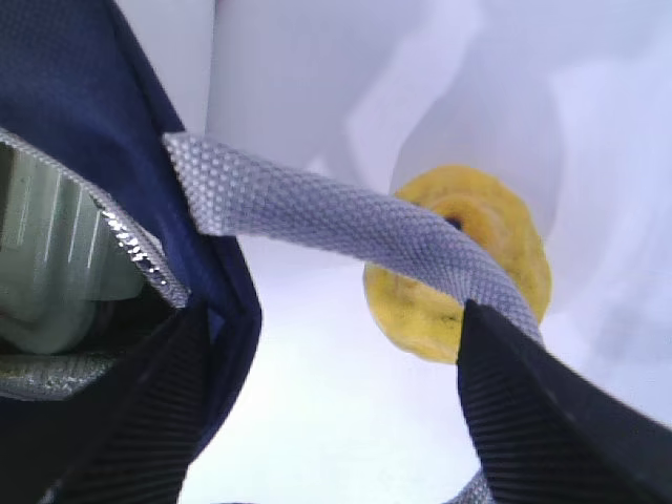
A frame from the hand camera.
Which is the more faraway one, the spot at <473, 342> or the spot at <478, 145>?
the spot at <478, 145>

From where the camera is, is the spot at <614, 251> the more distant one compared to the spot at <364, 238>?
yes

distance camera the spot at <433, 83>
10.0 inches

